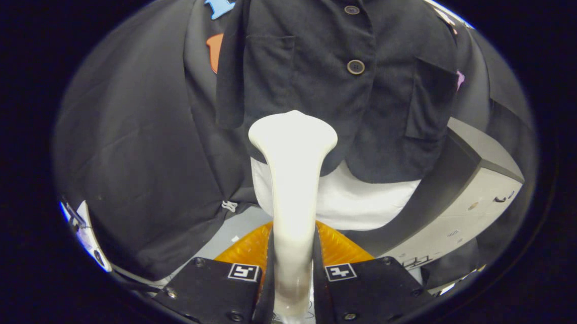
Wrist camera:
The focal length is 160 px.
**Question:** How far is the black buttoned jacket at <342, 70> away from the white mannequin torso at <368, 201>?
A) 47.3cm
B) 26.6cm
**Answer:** B) 26.6cm

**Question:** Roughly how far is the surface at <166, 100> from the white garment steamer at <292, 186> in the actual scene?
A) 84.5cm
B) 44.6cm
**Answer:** A) 84.5cm

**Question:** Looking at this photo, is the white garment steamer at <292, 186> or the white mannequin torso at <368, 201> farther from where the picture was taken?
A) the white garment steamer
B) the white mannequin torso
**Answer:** B) the white mannequin torso

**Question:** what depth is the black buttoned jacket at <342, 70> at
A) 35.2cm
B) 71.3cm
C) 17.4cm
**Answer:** C) 17.4cm

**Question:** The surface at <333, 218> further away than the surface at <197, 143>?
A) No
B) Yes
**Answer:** A) No

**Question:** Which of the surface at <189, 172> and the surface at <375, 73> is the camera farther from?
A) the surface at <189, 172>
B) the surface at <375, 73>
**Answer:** A) the surface at <189, 172>

